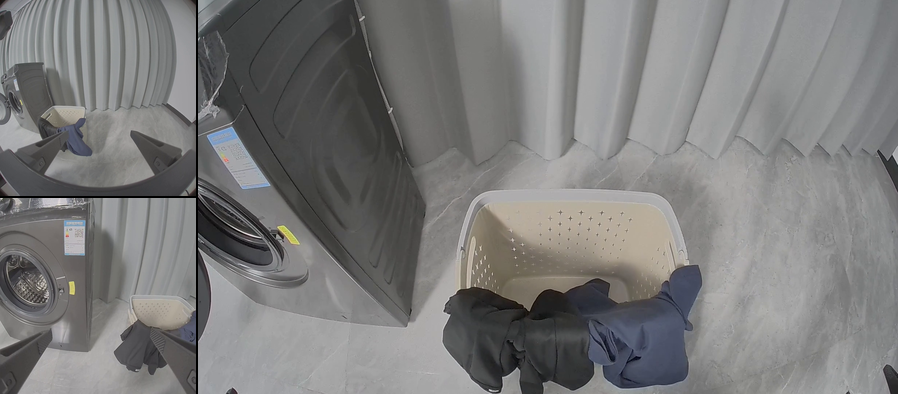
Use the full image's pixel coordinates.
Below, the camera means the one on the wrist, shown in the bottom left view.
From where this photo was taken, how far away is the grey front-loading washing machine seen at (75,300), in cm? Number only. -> 42.0
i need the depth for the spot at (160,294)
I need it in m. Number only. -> 1.082
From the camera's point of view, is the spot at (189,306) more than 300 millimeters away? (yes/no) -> yes
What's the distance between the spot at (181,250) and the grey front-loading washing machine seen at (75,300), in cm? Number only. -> 116.2
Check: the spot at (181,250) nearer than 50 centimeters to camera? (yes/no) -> no
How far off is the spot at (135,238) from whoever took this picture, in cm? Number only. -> 77.9
